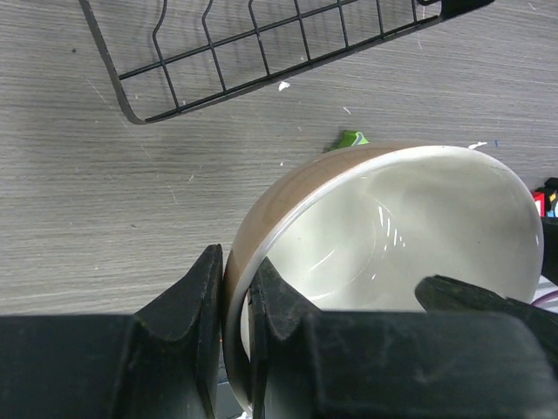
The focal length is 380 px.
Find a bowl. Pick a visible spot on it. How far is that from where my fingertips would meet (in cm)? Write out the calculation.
Where the fingertips would meet: pixel (233, 257), depth ≈ 14.9 cm
Bowl: pixel (393, 219), depth ≈ 16.5 cm
Forward = object depth - fingertip depth = 16.5 - 14.9 = 1.6 cm
Right of the fingertips ≈ 7.0 cm
Down from the fingertips ≈ -1.4 cm
Distance = √(forward² + right² + down²) = √(1.6² + 7.0² + (-1.4)²) = 7.3 cm
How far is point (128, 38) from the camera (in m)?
0.258
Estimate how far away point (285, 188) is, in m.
0.115
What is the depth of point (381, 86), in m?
0.337
